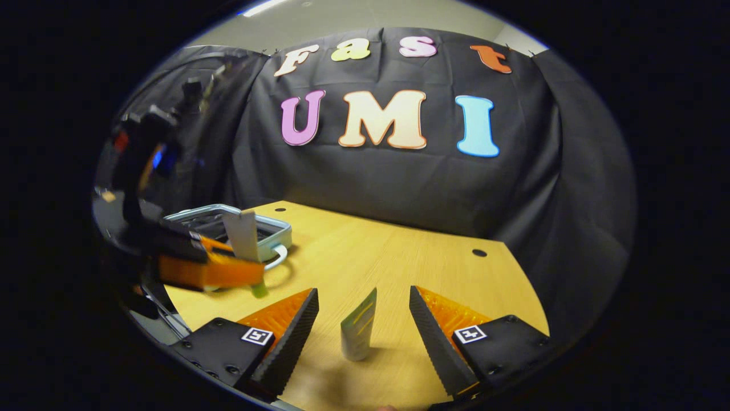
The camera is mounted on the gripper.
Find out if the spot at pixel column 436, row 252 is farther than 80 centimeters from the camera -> No.
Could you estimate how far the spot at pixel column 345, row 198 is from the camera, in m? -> 0.813 meters.
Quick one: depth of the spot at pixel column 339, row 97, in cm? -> 69.0 centimeters.
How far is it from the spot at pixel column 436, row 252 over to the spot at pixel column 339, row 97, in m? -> 0.842 meters.
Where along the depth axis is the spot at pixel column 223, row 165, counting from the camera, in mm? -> 868 millimeters.
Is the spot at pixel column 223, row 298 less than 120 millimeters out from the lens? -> No.
